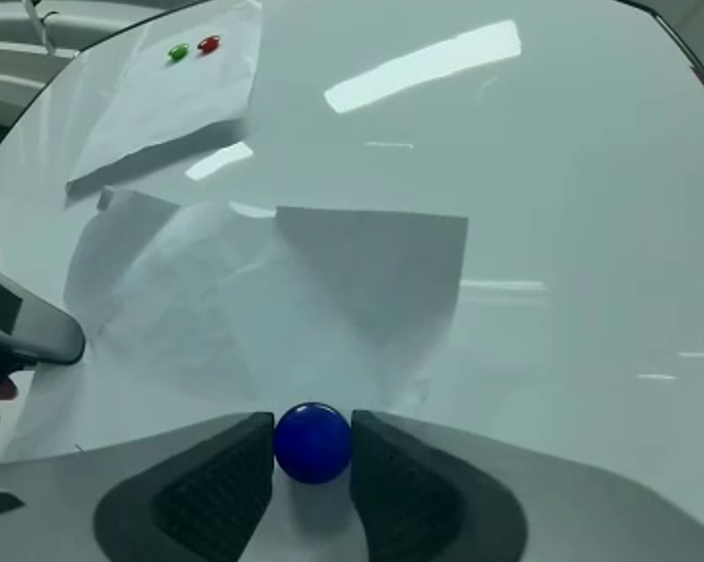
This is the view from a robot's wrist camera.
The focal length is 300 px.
1. Please identify which of the surface at (150,351) and the small round blue magnet near (316,442) is nearest the camera.
small round blue magnet near (316,442)
2. Tell me how far into the scene the surface at (166,424) sits, measured from the camera. (Unit: metres) A rough figure will do. Just the number.
0.12
3. Estimate how far from the lens the surface at (60,421) is. (Unit: metres) A rough figure will do. Just the number.
0.12
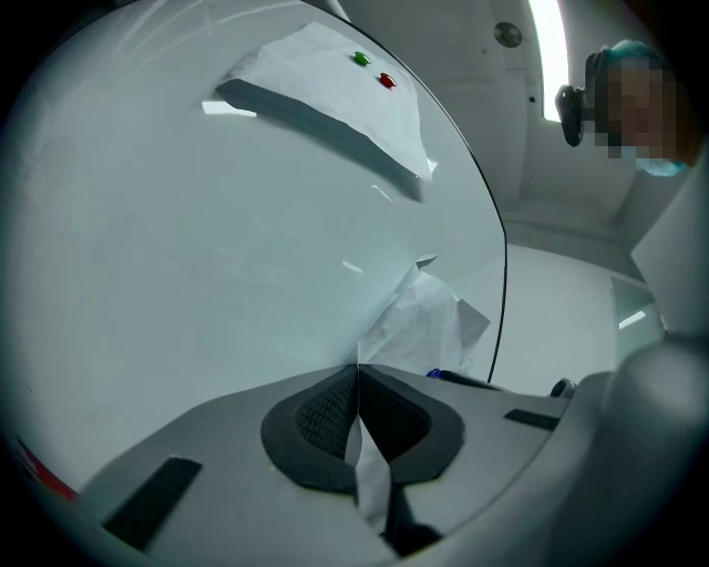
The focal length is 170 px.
4. Please identify which of the surface at (311,177) and the paper near (425,322) is nearest the camera.
surface at (311,177)
5. Tell me how far into the scene the surface at (397,346) sits, measured from the camera. (Unit: metres) A rough figure will do. Just the number.
0.13
6. Estimate how far from the lens the surface at (237,381) is. (Unit: metres) A rough figure will do. Just the number.
0.06
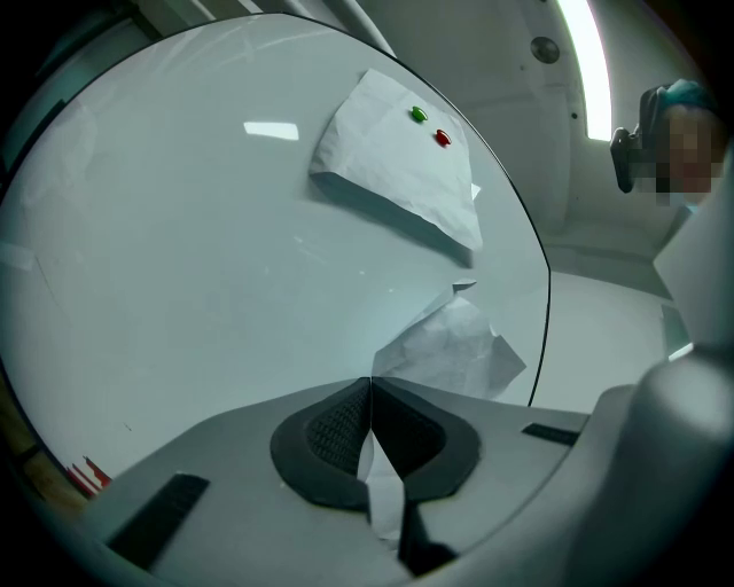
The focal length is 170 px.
7. Please identify which of the sheet near (453,351) and the surface at (359,321) is nearest the camera.
surface at (359,321)
8. Tell me how far into the scene the surface at (256,313) sits, measured from the camera. (Unit: metres) A rough figure will do. Just the number.
0.09
9. Estimate how far from the lens the surface at (211,260) is. (Unit: metres) A rough figure will do. Just the number.
0.08
